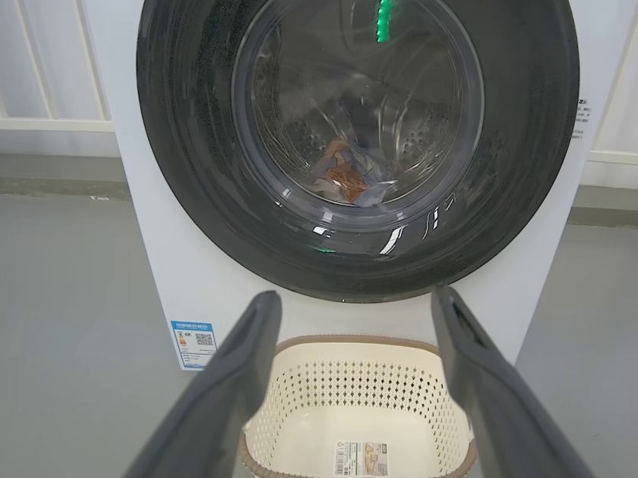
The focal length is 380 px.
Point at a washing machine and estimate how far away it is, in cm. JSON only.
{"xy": [352, 72], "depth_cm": 47.7}
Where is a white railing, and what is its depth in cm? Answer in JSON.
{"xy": [50, 122], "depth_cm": 114.1}
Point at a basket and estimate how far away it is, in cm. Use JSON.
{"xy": [356, 449], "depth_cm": 55.6}
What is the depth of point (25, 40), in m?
1.025
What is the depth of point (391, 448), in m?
0.559
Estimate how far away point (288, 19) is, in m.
0.416
